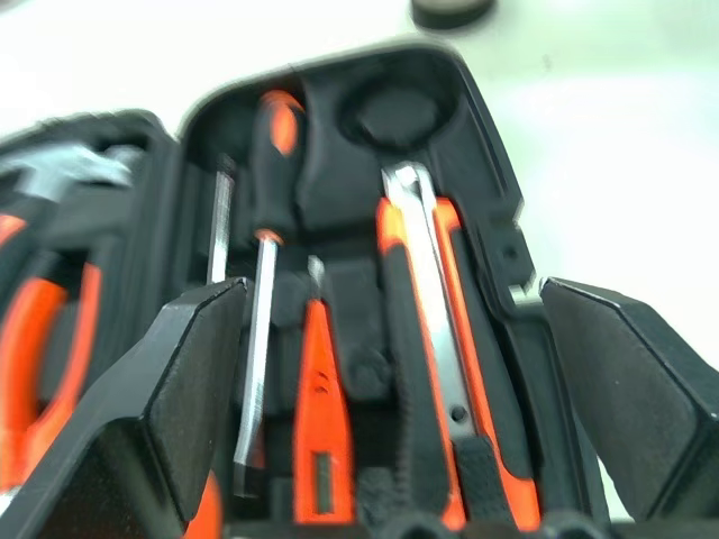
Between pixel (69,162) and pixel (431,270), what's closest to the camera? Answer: pixel (431,270)
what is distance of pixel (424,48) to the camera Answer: 209 millimetres
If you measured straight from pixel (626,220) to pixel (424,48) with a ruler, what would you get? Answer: 119 millimetres
